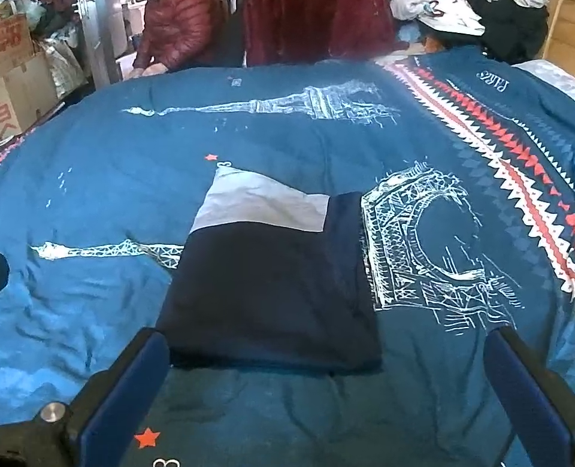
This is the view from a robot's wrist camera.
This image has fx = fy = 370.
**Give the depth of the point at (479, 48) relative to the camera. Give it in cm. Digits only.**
120.2

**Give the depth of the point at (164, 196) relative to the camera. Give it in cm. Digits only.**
66.0

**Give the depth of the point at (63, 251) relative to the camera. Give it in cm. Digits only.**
55.5

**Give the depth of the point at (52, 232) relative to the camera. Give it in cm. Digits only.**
59.8

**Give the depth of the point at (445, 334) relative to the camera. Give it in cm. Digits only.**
38.4

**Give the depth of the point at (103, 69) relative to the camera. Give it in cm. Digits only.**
232.7

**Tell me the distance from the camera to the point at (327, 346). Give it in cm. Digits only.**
38.6

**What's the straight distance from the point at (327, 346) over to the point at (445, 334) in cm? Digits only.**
13.8

